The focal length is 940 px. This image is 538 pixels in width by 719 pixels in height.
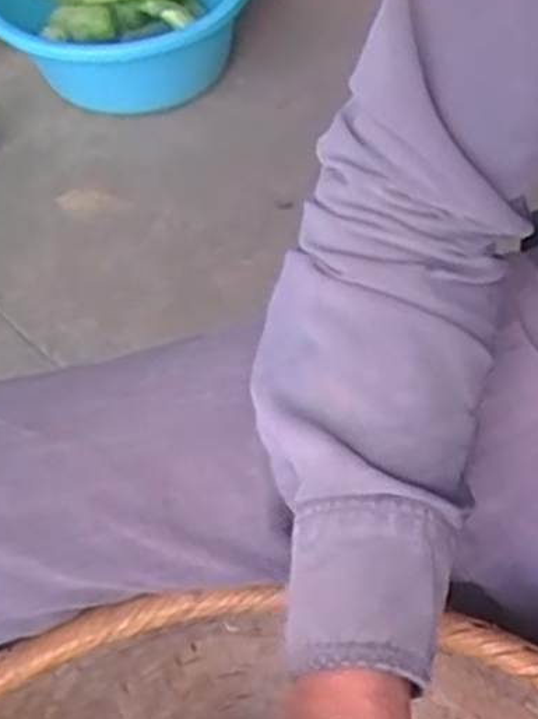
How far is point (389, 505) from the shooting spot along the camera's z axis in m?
0.35

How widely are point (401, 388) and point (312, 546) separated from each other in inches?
2.76

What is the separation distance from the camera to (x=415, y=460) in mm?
363

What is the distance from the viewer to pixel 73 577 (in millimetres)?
394

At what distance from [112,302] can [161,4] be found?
1.557 ft

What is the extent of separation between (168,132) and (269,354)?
3.313 ft

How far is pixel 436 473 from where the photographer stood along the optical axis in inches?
14.47

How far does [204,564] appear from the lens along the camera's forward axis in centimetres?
40.4

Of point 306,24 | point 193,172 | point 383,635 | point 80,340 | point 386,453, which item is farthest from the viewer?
point 306,24

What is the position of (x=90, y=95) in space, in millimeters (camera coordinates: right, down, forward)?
(-230, -345, 1311)

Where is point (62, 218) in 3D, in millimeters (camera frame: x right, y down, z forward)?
(-251, -172, 1231)

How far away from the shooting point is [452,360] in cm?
37.7

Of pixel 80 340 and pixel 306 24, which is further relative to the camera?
pixel 306 24

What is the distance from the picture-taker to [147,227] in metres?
1.22

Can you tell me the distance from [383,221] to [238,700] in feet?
1.38

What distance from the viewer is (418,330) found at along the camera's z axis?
37.1 cm

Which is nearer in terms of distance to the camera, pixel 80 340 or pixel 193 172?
pixel 80 340

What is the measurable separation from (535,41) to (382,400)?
0.14 m

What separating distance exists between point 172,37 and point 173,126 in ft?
0.44

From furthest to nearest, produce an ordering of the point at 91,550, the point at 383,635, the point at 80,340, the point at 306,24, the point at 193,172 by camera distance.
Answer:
the point at 306,24 → the point at 193,172 → the point at 80,340 → the point at 91,550 → the point at 383,635

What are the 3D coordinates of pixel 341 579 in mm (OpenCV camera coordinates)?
(26, 79, 333)

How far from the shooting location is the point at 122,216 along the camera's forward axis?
48.47 inches

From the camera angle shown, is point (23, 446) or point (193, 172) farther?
point (193, 172)
